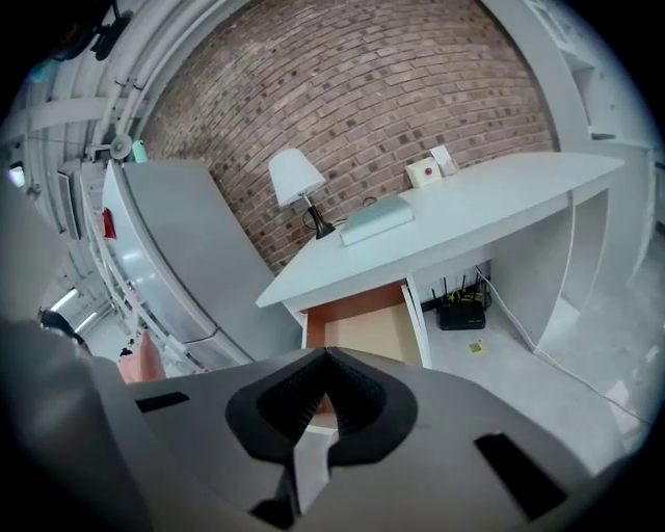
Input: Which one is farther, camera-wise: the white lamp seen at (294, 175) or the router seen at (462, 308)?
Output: The router
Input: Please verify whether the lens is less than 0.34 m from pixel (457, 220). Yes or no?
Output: Yes
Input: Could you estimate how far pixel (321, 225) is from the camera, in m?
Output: About 0.600 m
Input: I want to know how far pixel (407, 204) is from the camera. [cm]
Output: About 28.1 cm
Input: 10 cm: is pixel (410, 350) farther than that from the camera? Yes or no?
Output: Yes
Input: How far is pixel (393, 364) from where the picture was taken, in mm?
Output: About 81 mm
